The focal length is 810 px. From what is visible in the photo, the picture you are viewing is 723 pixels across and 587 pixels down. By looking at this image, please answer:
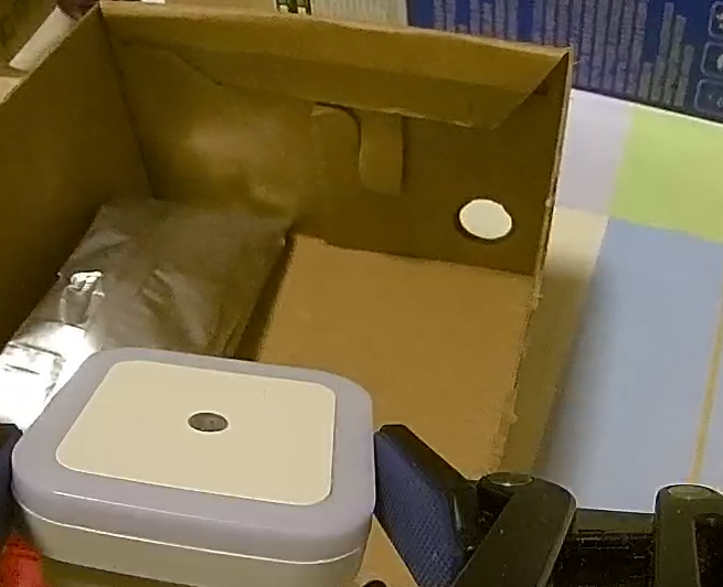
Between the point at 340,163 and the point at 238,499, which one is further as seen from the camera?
the point at 340,163

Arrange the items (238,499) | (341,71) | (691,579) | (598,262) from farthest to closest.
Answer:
(598,262)
(341,71)
(238,499)
(691,579)

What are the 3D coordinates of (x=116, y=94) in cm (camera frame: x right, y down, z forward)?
(-11.2, -9.3, 36.4)

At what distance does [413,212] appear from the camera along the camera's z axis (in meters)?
0.381

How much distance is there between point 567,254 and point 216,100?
0.613 feet

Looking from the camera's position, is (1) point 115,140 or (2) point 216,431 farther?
(1) point 115,140

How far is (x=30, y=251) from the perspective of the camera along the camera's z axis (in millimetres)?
327

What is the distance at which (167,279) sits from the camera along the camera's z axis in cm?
33.7

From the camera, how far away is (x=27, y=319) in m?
0.305

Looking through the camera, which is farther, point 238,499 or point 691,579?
point 238,499

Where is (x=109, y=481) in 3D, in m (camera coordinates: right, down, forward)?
(-0.033, 0.025, 0.104)

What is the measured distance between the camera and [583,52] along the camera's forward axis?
46.6 cm

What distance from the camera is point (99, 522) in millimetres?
102

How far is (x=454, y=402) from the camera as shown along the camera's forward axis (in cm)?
35.8

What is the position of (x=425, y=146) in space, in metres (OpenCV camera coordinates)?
(0.028, -0.062, 0.348)

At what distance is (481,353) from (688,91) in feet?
0.721

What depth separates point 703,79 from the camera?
1.466ft

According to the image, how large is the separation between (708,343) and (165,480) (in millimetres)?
324

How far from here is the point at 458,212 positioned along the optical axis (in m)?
0.374

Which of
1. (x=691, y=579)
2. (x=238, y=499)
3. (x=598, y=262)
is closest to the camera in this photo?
(x=691, y=579)

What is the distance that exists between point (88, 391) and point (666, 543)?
0.085 metres

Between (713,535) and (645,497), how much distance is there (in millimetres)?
258

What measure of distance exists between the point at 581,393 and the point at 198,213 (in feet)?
0.643
